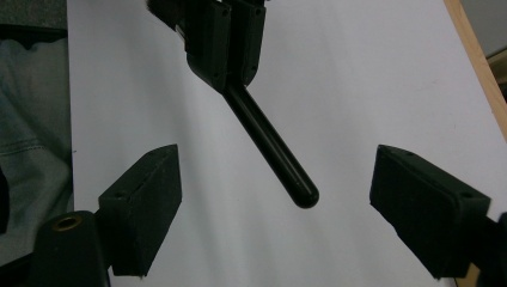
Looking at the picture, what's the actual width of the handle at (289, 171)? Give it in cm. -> 1.1
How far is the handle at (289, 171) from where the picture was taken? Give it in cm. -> 11.2
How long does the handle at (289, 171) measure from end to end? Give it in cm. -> 7.2
